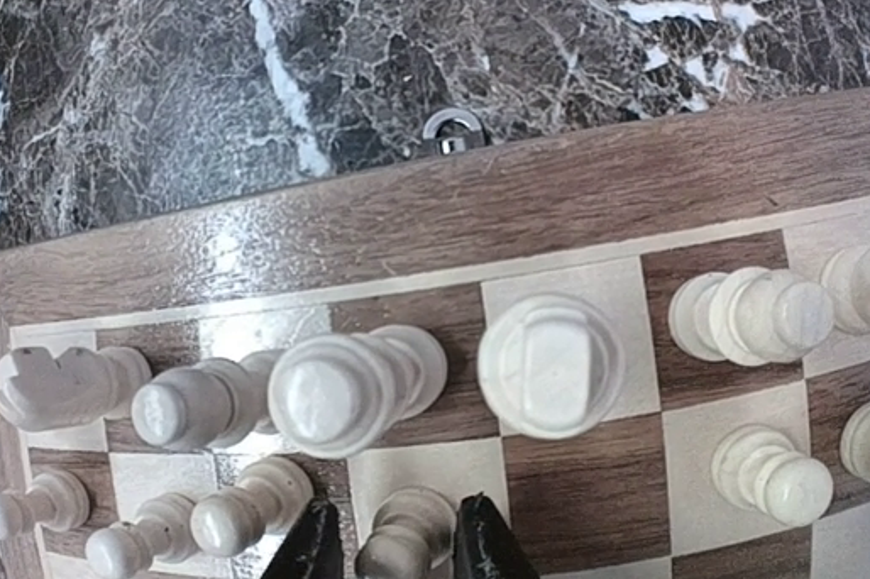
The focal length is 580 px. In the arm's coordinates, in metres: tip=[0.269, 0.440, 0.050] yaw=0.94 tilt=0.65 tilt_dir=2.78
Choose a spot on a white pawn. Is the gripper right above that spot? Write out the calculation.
White pawn: at (408, 540)
Where the gripper would land: (397, 523)
Gap right in the image ≈ 0.004 m
Gap up in the image ≈ 0.001 m
Image right, in the arm's axes = (cos(yaw), sin(yaw)) = (cos(0.94), sin(0.94)) = (0.590, 0.808)
Image up, in the arm's axes = (-sin(yaw), cos(yaw)) = (-0.808, 0.590)
Move = gap right × image right + gap up × image up = 0.004 × (0.590, 0.808) + 0.001 × (-0.808, 0.590) = (0.002, 0.004) m
Goal = tip + move = (0.269, 0.440) + (0.002, 0.004) = (0.271, 0.444) m
Length of the move = √(0.002² + 0.004²) = 0.004 m
Lined up (within 0.02 m)? 0.004 < 0.02, so yes
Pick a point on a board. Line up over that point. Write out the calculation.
Board: at (608, 217)
Where the gripper would land: (397, 523)
Gap right in the image ≈ 0.039 m
Gap up in the image ≈ 0.055 m
Image right, in the arm's axes = (cos(yaw), sin(yaw)) = (cos(0.94), sin(0.94)) = (0.590, 0.808)
Image up, in the arm's axes = (-sin(yaw), cos(yaw)) = (-0.808, 0.590)
Move = gap right × image right + gap up × image up = 0.039 × (0.590, 0.808) + 0.055 × (-0.808, 0.590) = (-0.021, 0.064) m
Goal = tip + move = (0.269, 0.440) + (-0.021, 0.064) = (0.248, 0.504) m
Length of the move = √((-0.021)² + 0.064²) = 0.067 m
Lined up to begin with (within 0.02 m)? 0.067 ≥ 0.02, so no
